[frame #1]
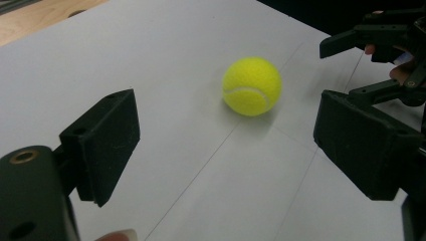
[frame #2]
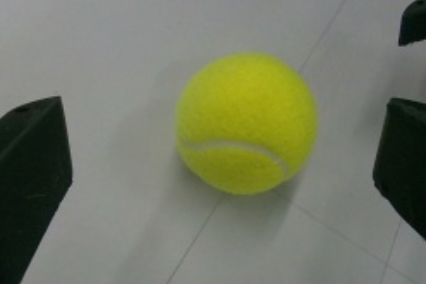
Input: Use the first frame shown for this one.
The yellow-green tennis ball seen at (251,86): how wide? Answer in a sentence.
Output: The real-world width of the yellow-green tennis ball seen at (251,86) is close to 0.06 m.
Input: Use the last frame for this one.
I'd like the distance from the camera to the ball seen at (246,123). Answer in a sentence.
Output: Looking through the camera, the ball seen at (246,123) is about 0.15 m away.
